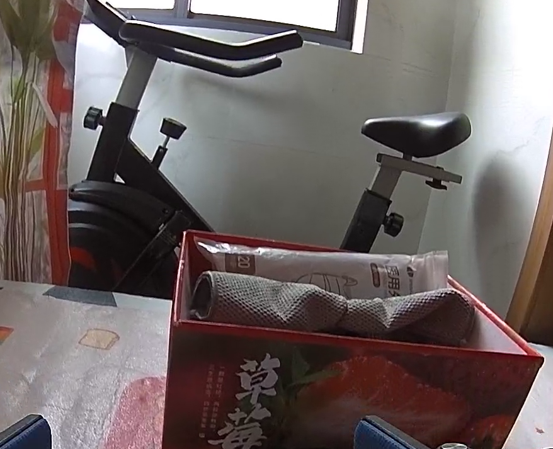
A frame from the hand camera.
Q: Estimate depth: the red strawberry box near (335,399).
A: approx. 31.2 cm
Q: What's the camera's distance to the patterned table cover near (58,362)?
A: approx. 42.1 cm
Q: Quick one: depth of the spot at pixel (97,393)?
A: approx. 38.7 cm
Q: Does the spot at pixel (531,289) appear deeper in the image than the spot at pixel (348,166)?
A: nope
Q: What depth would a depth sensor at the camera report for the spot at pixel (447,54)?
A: approx. 123.7 cm
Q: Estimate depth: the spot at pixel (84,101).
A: approx. 120.5 cm
